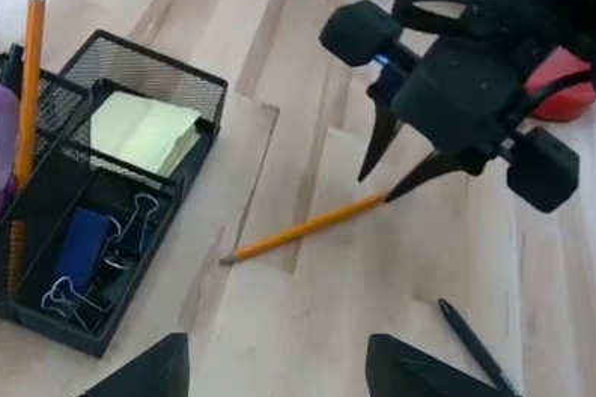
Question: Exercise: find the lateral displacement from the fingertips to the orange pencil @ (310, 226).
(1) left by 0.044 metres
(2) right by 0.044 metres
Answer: (2) right by 0.044 metres

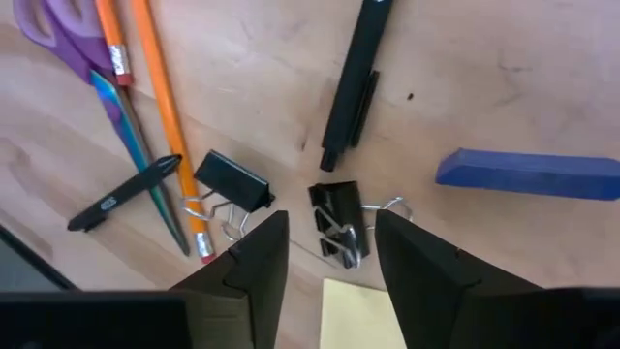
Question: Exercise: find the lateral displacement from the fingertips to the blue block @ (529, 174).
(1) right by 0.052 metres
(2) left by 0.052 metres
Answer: (1) right by 0.052 metres

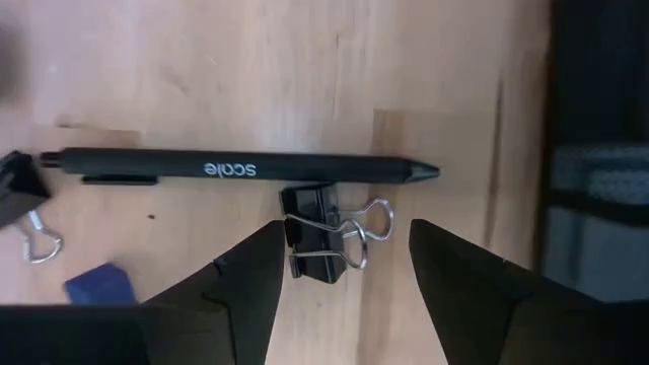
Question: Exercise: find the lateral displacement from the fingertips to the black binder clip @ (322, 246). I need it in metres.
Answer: left by 0.011 metres

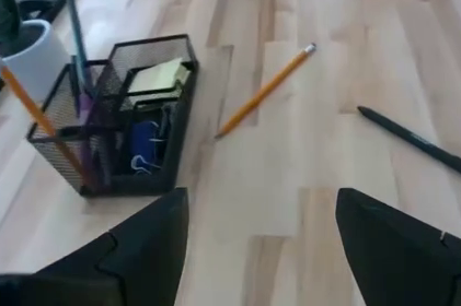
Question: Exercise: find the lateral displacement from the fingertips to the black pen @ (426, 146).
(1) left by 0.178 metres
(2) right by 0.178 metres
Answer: (2) right by 0.178 metres

